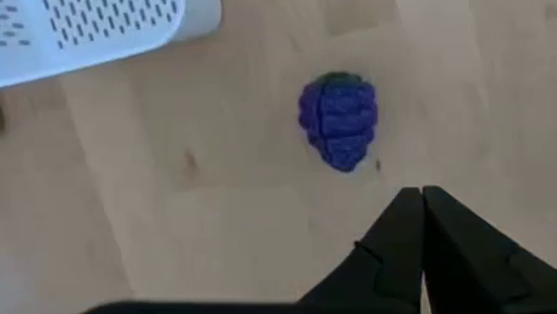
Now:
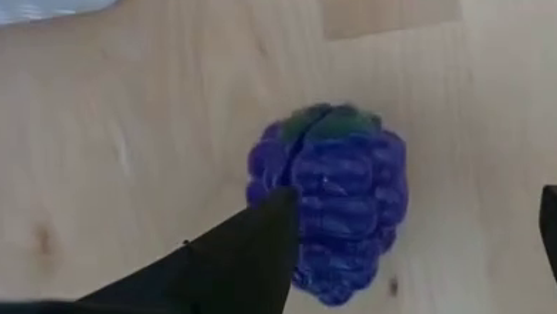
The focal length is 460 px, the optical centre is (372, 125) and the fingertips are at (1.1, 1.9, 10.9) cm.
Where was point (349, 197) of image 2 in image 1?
[348, 114]
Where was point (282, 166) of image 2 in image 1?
[316, 102]
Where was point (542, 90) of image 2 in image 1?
[447, 53]
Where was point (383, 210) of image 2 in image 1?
[366, 120]
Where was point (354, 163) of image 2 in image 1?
[349, 98]
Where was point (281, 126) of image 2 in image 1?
[312, 85]
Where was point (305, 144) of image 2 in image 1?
[325, 91]
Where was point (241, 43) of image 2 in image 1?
[285, 44]
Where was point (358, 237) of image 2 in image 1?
[355, 133]
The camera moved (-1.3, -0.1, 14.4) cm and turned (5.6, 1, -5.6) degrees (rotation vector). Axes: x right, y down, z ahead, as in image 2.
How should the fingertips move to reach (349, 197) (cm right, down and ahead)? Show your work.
In image 1: (348, 114)
Lens distortion: small
Without the rotation = (348, 114) rotated by (-5.6, -1, 5.6) degrees = (339, 156)
Parallax in y = 156 - 197 = -41 px
Pixels from centre = 156 - 125 = 31 px
Depth = (focal length * move down - pixels from centre * move ahead) / parallax = (460 * (-0.1) - 31 * 14.4) / (-41) = (-46 - 446.4) / (-41) = -492.4 / (-41) = 12.0 cm
Right of the camera = (x - centre x) * depth / focal length = (349 - 372) * 12.0 / 460 = -0.6 cm
Down from the camera = (y - centre y) * depth / focal length = (197 - 125) * 12.0 / 460 = 1.9 cm
Offset = (right, down, depth) - fingertips = (-0.6, 1.9, 12.0) - (1.1, 1.9, 10.9) = (-1.7, 0.0, 1.1) cm
Would closing now pinch that exact spot? maybe
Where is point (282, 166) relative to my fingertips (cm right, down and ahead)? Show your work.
In image 1: (316, 102)
Lens distortion: small
Without the rotation = (316, 102) rotated by (-5.6, -1, 5.6) degrees = (308, 141)
Parallax in x = 308 - 282 = 26 px
Pixels from centre = 308 - 372 = -64 px
Depth = (focal length * move right - pixels from centre * move ahead) / parallax = (460 * (-1.3) - (-64) * 14.4) / 26 = (-598 - (-921.6)) / 26 = 323.6 / 26 = 12.4 cm
Right of the camera = (x - centre x) * depth / focal length = (282 - 372) * 12.4 / 460 = -2.4 cm
Down from the camera = (y - centre y) * depth / focal length = (166 - 125) * 12.4 / 460 = 1.1 cm
Offset = (right, down, depth) - fingertips = (-2.4, 1.1, 12.4) - (1.1, 1.9, 10.9) = (-3.5, -0.8, 1.5) cm
Would closing now pinch that exact spot? no
